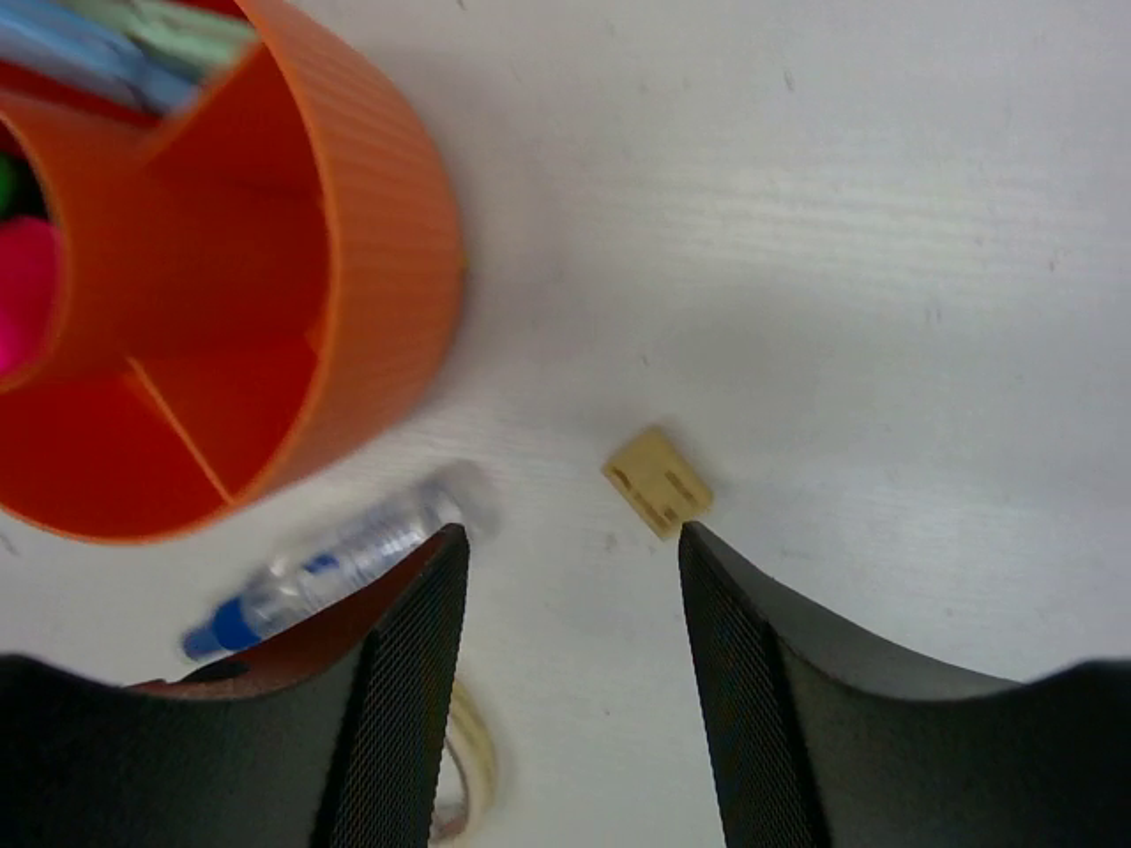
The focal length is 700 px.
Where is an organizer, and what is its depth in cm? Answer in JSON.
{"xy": [257, 308], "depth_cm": 18.8}
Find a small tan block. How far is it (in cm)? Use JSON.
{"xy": [649, 472], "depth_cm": 22.5}
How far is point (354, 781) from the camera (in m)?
0.071
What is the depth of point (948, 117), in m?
0.196
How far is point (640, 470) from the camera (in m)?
0.225
